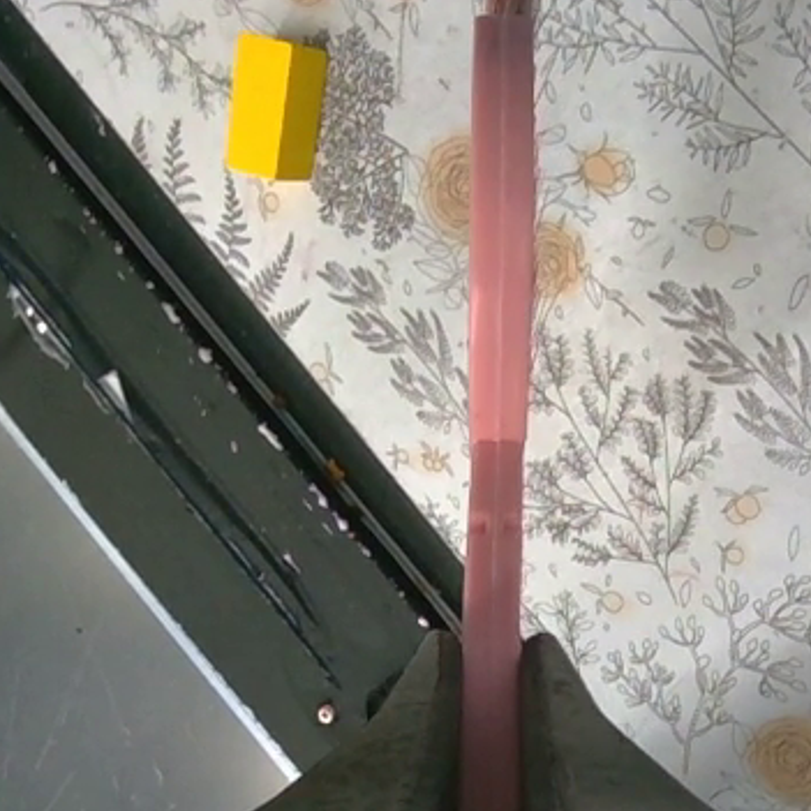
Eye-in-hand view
Planning a pinch grasp: is the loose yellow brick at (x=278, y=105) narrower than the 6 centimetres finger gap? yes
Along whichever side is longest, how long is the loose yellow brick at (x=278, y=105)? Roughly 5.1 centimetres.
Need depth of the loose yellow brick at (x=278, y=105) from the camera. I'd say 37.7 centimetres.
